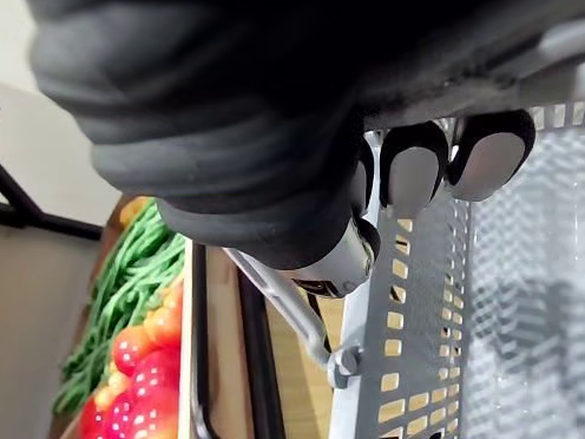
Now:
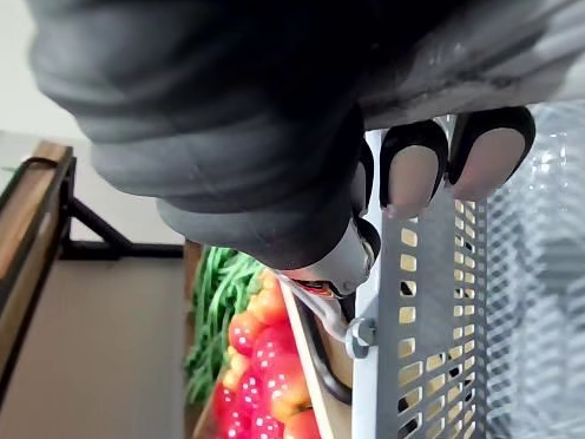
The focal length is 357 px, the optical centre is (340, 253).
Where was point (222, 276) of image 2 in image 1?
[128, 276]
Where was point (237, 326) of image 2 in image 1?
[125, 339]
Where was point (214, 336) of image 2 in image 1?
[101, 342]
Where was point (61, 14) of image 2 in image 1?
on the gripper
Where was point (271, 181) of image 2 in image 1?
on the gripper
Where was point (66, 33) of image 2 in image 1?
on the gripper
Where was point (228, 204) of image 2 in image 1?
on the gripper
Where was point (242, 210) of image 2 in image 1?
on the gripper
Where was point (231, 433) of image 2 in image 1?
out of view
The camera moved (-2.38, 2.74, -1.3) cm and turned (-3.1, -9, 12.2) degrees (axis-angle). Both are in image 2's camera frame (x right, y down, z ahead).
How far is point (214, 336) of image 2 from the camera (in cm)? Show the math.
Match in image 1: (101, 342)
Lens distortion: small
Corrected for the turn = (101, 342) rotated by (3.1, 9, -12.2) degrees = (197, 354)
Shift in y = 354 - 336 = 18 px
Pixels from centre = 354 - 253 = 101 px
Depth = (focal length × move down - pixels from centre × move ahead) / shift = (357 × 2.74 - 101 × (-1.3)) / 18 = (978.18 - (-131.3)) / 18 = 1109.48 / 18 = 61.6 cm
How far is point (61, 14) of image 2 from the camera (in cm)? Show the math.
Match in image 1: it moves with the camera, so can't triangulate
Depth by eye ≈ 3.7 cm
